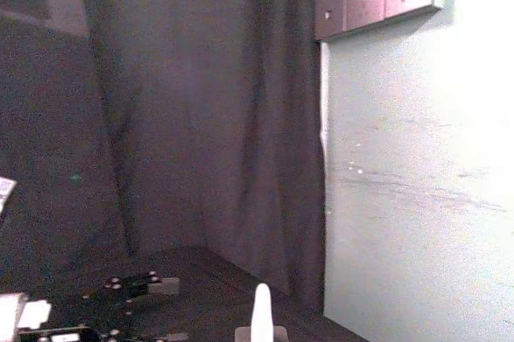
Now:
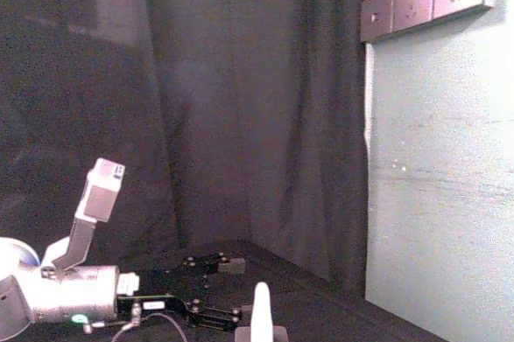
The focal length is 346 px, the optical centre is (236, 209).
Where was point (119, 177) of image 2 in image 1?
[2, 196]
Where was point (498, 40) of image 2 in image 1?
[447, 43]
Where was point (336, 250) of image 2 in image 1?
[294, 255]
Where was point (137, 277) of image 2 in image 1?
[49, 305]
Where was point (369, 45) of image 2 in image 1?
[323, 43]
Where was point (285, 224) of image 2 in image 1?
[241, 228]
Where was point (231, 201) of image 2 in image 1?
[184, 206]
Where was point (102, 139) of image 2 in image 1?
[34, 140]
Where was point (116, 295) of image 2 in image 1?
[18, 329]
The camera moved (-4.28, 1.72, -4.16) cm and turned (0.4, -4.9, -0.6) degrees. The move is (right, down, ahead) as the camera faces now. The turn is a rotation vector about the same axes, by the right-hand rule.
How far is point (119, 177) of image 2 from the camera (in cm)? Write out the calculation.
In image 1: (2, 196)
Lens distortion: small
Without the rotation = (2, 196) rotated by (-0.4, 4.9, 0.6) degrees = (43, 197)
Disparity in x = 43 - 119 = -76 px
Pixels from centre = 43 - 236 = -193 px
Depth = (focal length * move right - pixels from centre * move ahead) / disparity = (346 * (-4.28) - (-193) * (-4.16)) / (-76) = (-1480.88 - 802.88) / (-76) = -2283.76 / (-76) = 30.0 cm
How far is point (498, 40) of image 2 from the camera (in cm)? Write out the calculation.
In image 1: (447, 43)
Lens distortion: small
Without the rotation = (447, 43) rotated by (-0.4, 4.9, 0.6) degrees = (491, 39)
Disparity in x = 491 - 498 = -7 px, too small to triangulate
Depth by eye: about 60.8 cm
